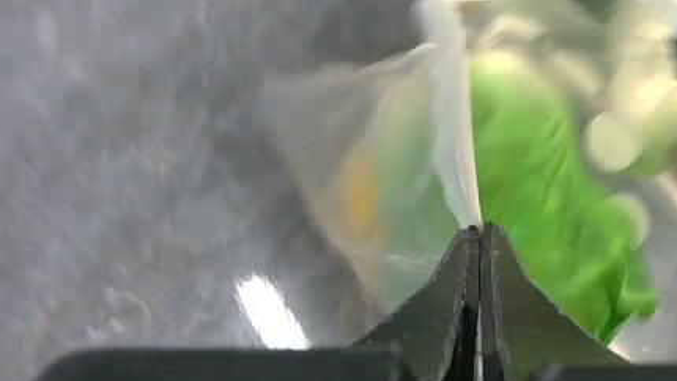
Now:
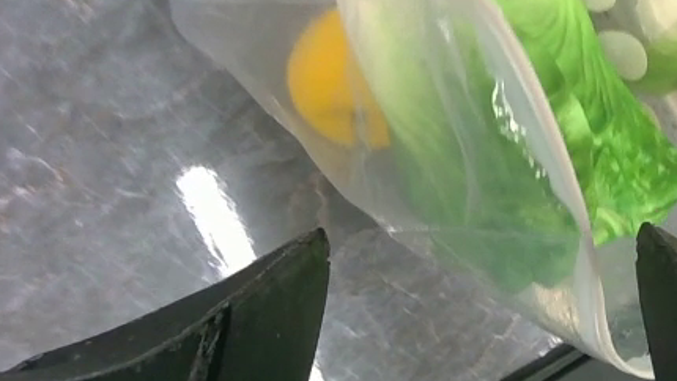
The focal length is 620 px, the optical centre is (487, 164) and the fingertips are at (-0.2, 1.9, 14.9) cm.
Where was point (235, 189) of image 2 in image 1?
[293, 301]
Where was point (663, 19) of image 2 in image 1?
[640, 111]
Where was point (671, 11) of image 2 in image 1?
[644, 105]
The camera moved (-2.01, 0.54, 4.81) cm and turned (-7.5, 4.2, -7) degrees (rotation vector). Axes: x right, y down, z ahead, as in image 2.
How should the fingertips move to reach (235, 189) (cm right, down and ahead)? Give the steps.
Match in image 1: (293, 301)
Lens distortion: small
With the camera's turn undone = (293, 301) rotated by (7.5, -4.2, 7) degrees = (235, 193)
Disparity in y = 193 - 189 = 4 px, too small to triangulate
Depth by eye ≈ 34.9 cm
Right of the camera = (x - centre x) · depth / focal length = (235 - 487) · 34.9 / 620 = -14.2 cm
Down from the camera = (y - centre y) · depth / focal length = (189 - 164) · 34.9 / 620 = 1.4 cm
From the fingertips = (right, down, depth) - fingertips = (-14.2, 1.4, 34.9) - (-0.2, 1.9, 14.9) = (-14.0, -0.5, 20.0) cm
Would the fingertips close on that exact spot? no
